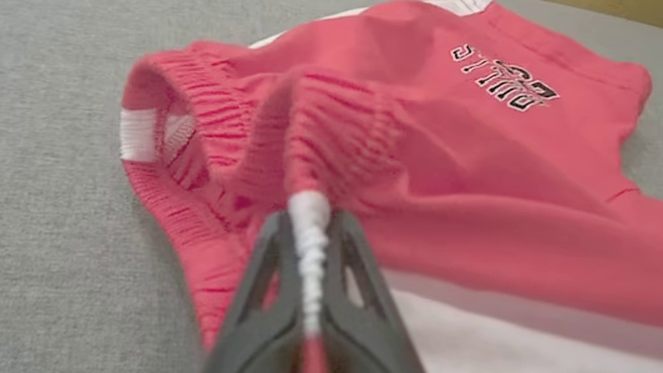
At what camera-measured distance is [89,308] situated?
193 millimetres

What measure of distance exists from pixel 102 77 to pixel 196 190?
3.72 inches

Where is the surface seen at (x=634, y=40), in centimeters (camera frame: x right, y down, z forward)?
(24.5, -11.8, 49.5)

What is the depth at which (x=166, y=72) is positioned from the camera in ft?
0.639

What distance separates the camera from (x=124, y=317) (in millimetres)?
195

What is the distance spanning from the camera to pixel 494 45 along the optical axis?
37.4cm

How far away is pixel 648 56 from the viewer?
0.472 metres

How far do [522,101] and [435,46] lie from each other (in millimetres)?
59

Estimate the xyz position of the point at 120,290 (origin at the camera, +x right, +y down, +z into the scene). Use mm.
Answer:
(-70, 34, 201)

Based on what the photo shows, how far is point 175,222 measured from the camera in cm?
20.5

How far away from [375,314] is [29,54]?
244 millimetres

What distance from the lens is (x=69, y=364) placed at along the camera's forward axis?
0.181m

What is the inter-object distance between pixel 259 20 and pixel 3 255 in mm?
196

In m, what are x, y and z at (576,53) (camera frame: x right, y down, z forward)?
(0.152, -0.083, 0.382)

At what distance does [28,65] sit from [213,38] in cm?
9.2

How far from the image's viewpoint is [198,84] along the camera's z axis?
0.192 meters

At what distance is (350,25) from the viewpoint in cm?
28.7
